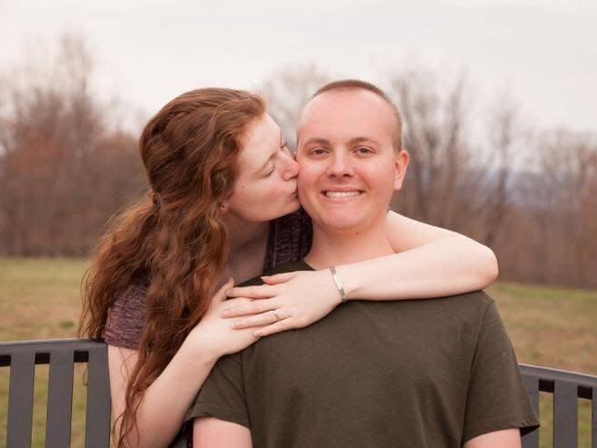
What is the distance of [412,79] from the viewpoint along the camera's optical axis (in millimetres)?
24268

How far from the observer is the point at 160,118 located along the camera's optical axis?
2434 millimetres

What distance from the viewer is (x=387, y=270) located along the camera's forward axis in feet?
7.21

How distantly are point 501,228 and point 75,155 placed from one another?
16461mm

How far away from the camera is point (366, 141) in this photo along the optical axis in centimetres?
229

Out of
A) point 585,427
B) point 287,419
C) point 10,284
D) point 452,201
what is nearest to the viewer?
point 287,419

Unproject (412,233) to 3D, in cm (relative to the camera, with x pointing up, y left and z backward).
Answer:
(-4, -44, -257)

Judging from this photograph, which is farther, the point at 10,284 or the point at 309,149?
the point at 10,284

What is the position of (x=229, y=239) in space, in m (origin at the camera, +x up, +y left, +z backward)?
(-0.06, 0.27, -2.69)

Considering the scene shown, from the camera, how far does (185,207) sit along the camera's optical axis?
2.44m

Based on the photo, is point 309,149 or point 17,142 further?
point 17,142

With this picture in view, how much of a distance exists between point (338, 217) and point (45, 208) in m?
23.7

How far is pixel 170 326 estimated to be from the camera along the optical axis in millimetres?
2304

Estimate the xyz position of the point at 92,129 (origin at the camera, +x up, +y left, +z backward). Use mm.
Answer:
(3770, 8223, -27087)

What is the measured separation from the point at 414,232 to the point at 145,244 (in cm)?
102

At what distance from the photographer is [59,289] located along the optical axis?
13.1 m

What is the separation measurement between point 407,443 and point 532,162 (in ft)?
80.6

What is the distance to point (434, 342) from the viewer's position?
213 centimetres

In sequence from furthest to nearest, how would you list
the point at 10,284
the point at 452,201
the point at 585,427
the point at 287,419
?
1. the point at 452,201
2. the point at 10,284
3. the point at 585,427
4. the point at 287,419

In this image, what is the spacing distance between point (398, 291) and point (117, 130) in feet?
84.2

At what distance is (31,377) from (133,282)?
554 millimetres

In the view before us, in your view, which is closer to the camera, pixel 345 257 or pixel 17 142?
pixel 345 257

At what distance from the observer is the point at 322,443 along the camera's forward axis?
2.05 metres
